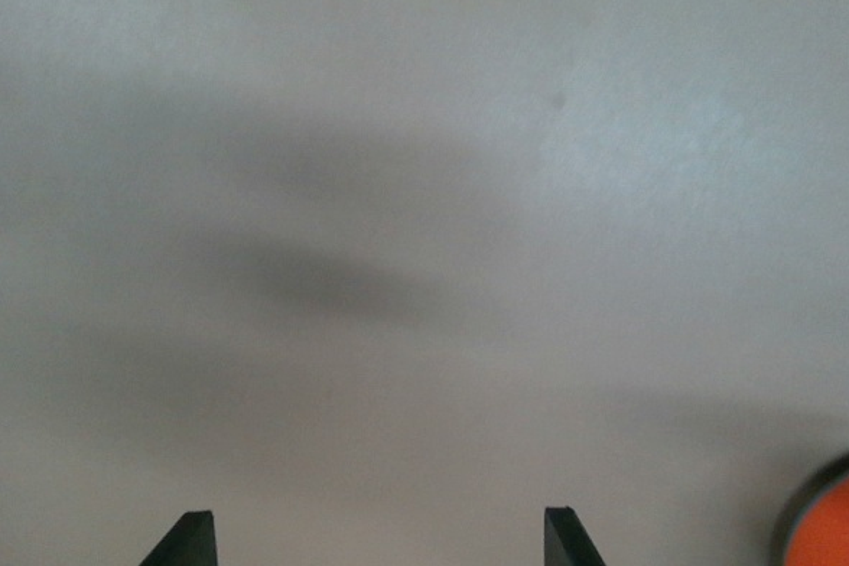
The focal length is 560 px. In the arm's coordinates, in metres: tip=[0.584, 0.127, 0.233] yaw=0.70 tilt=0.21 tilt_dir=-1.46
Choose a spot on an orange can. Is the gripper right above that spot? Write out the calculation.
Orange can: pixel (823, 546)
Spot straight below the gripper: (436, 308)
Gap right in the picture ≈ 0.257 m
Gap up in the picture ≈ -0.148 m
Picture right, in the arm's axes = (cos(yaw), sin(yaw)) = (cos(0.70), sin(0.70)) = (0.765, 0.644)
Picture up, in the arm's axes = (-sin(yaw), cos(yaw)) = (-0.644, 0.765)
Move = gap right × picture right + gap up × picture up = 0.257 × (0.765, 0.644) + (-0.148) × (-0.644, 0.765) = (0.292, 0.052) m
Goal = tip + move = (0.584, 0.127) + (0.292, 0.052) = (0.876, 0.179) m
Length of the move = √(0.292² + 0.052²) = 0.297 m
Lined up (within 0.02 m)? 0.297 ≥ 0.02, so no
